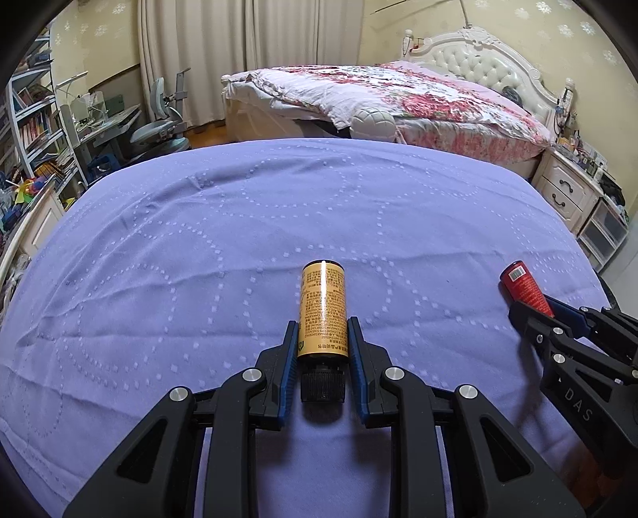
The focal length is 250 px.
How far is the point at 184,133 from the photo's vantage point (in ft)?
6.670

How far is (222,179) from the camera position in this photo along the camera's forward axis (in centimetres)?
22.5

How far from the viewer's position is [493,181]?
0.250 meters

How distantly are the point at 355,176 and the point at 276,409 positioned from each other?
0.218 metres

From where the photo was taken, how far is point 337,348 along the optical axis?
3.83 inches

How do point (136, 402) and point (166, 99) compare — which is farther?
point (166, 99)

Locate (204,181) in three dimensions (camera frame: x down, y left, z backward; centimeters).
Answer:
(-8.9, 12.2, -22.1)

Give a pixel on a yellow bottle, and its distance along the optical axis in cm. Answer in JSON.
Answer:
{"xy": [322, 309], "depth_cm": 10.9}

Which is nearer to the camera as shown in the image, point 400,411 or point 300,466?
point 400,411

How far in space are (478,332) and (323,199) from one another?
15.7 centimetres

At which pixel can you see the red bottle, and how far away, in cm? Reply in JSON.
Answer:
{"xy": [522, 285], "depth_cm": 12.5}

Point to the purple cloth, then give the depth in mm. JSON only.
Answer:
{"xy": [239, 222], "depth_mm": 182}

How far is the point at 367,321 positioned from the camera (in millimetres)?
131

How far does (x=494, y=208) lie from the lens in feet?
0.687

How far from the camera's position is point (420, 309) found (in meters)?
0.135

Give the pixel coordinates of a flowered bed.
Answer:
(398, 92)

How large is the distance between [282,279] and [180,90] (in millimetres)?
2252

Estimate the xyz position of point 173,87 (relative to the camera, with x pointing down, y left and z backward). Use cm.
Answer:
(-172.2, 141.7, -151.8)

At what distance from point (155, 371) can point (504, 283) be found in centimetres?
23.2

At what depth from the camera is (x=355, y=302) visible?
0.139 metres

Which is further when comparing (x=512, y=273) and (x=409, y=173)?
(x=409, y=173)
